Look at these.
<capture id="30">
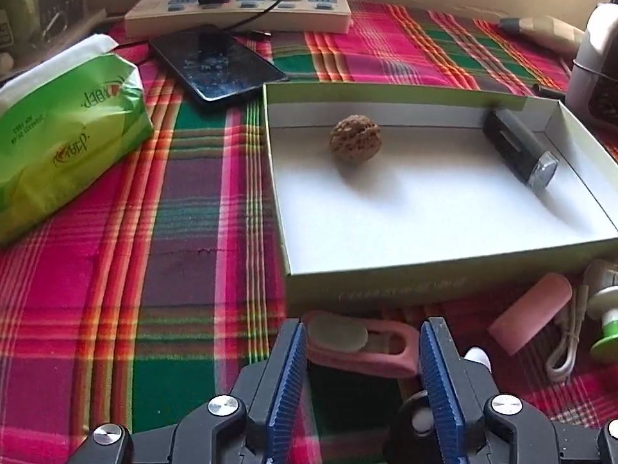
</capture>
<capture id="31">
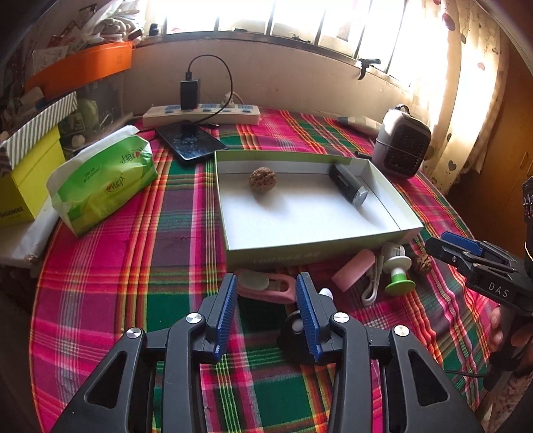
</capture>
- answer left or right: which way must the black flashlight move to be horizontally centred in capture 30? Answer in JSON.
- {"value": "left"}
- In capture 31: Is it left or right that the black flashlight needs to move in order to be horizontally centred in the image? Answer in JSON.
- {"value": "left"}
